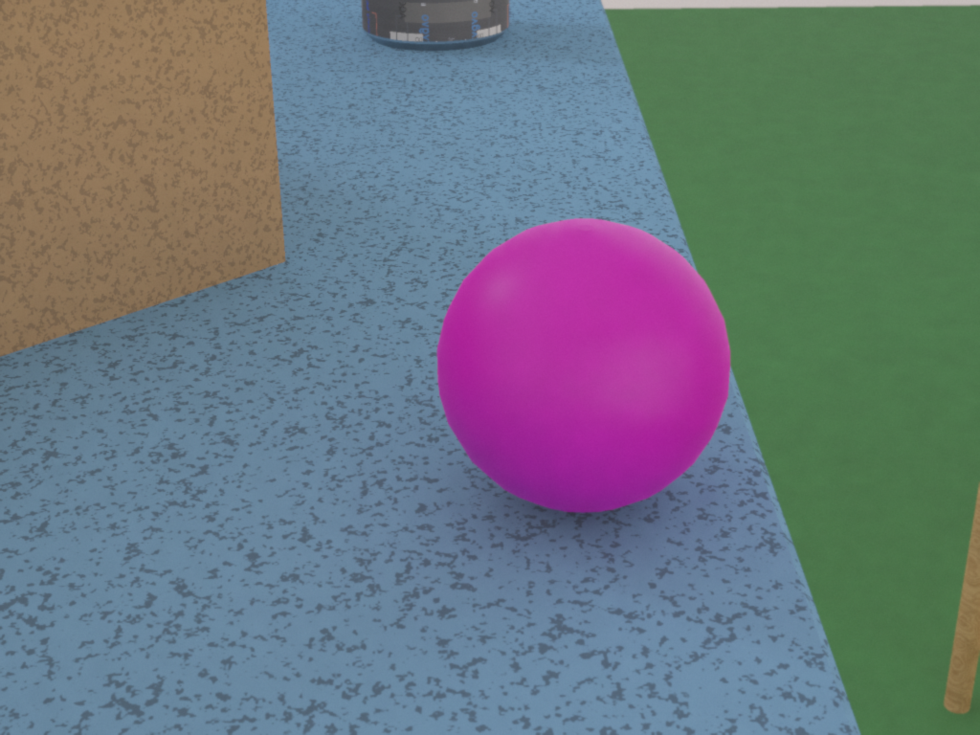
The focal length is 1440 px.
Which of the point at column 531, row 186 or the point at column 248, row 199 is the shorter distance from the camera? That would be the point at column 248, row 199.
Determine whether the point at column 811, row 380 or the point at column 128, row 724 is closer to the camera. That would be the point at column 128, row 724.
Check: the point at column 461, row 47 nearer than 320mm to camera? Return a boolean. False
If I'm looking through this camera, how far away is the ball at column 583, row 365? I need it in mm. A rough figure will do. 253mm or so.
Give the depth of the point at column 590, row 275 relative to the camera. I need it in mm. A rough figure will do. Close to 257mm.
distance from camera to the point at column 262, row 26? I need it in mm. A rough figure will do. The camera is 378mm from the point at column 262, row 26.
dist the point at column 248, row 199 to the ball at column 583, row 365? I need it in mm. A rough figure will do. Close to 168mm.
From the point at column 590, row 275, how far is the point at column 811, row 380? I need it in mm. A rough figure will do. They're about 2169mm apart.
